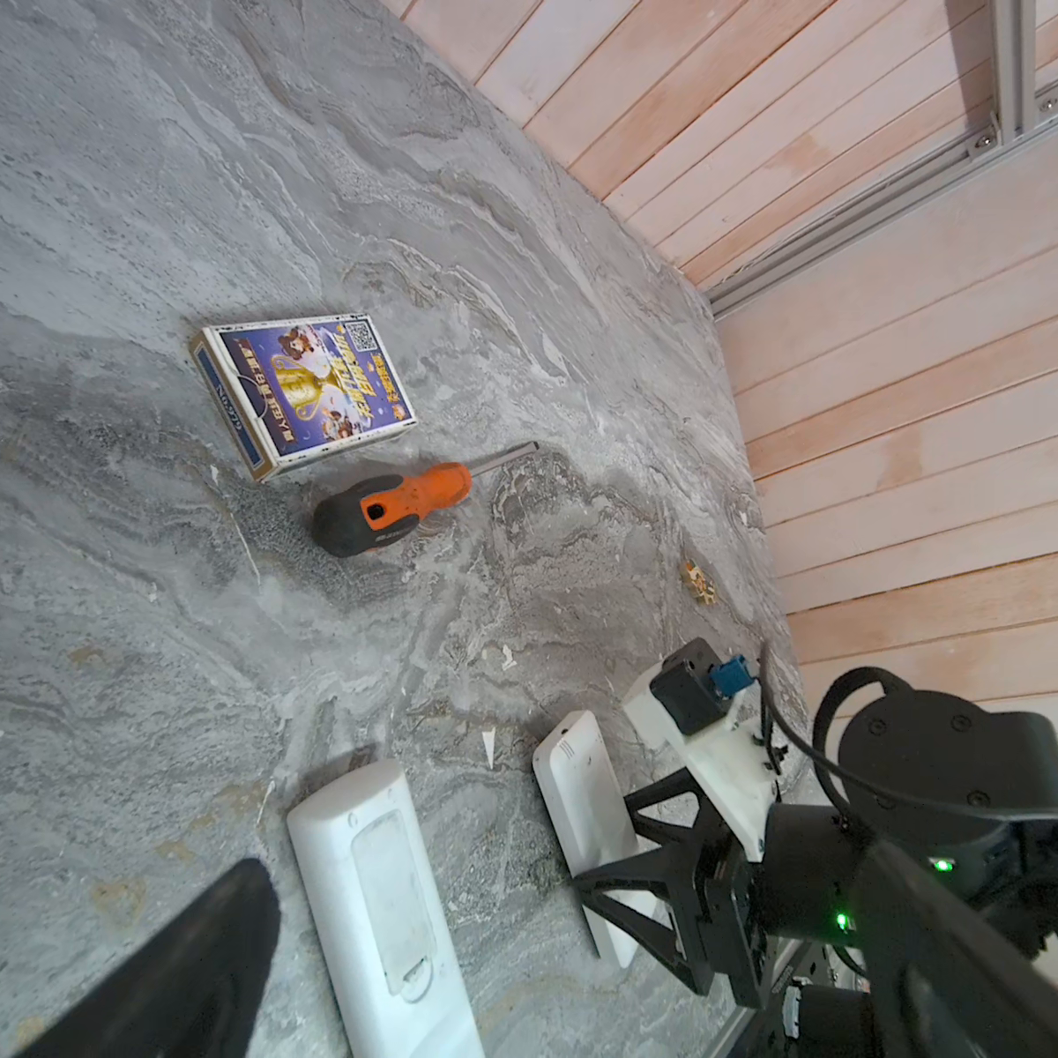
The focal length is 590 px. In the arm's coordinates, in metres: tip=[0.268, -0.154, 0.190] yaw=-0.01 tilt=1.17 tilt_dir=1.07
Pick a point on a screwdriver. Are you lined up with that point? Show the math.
Screwdriver: pixel (366, 516)
Spot straight below the gripper: (154, 887)
Error right in the image: about 0.035 m
Error up in the image: about 0.135 m
Image right, in the arm's axes = (cos(yaw), sin(yaw)) = (cos(-0.01), sin(-0.01)) = (1.000, -0.010)
Image up, in the arm's axes = (-sin(yaw), cos(yaw)) = (0.010, 1.000)
Move = error right * image right + error up * image up = 0.035 * (1.000, -0.010) + 0.135 * (0.010, 1.000) = (0.036, 0.135) m
New position = tip + move = (0.268, -0.154) + (0.036, 0.135) = (0.304, -0.019) m
Distance to move = sqrt(0.036^2 + 0.135^2) = 0.140 m
Lined up (within 0.02 m)? 0.140 >= 0.02, so no
